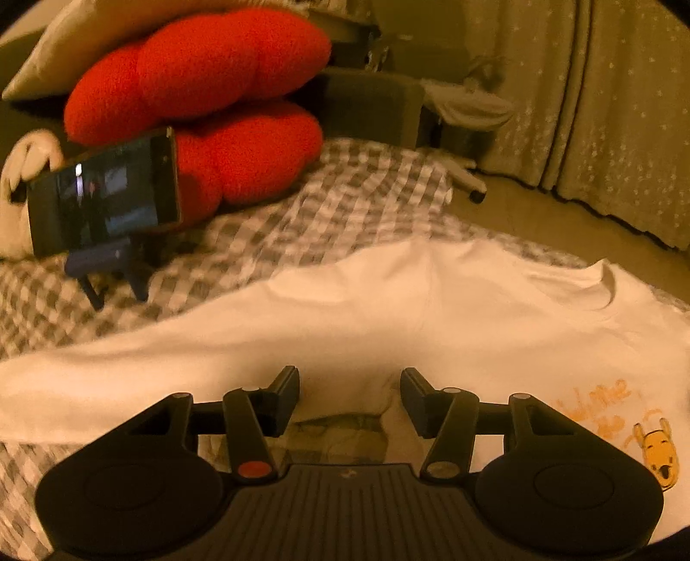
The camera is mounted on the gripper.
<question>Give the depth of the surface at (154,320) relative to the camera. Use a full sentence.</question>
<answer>The range from the camera to the surface at (154,320) is 23cm.</answer>
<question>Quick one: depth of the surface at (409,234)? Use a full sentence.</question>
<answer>From the look of it, the surface at (409,234) is 30cm from the camera.</answer>
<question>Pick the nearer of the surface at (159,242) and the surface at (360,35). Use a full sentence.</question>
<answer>Of the surface at (159,242) and the surface at (360,35), the lower depth value goes to the surface at (159,242).</answer>
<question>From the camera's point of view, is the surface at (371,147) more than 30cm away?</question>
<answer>Yes</answer>
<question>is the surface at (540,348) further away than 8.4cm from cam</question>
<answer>Yes</answer>
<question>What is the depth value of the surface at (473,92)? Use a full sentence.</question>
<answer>The surface at (473,92) has a depth from the camera of 100cm.</answer>
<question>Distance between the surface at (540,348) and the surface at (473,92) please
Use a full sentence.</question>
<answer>Taking depth into account, the surface at (540,348) and the surface at (473,92) are 122cm apart.</answer>
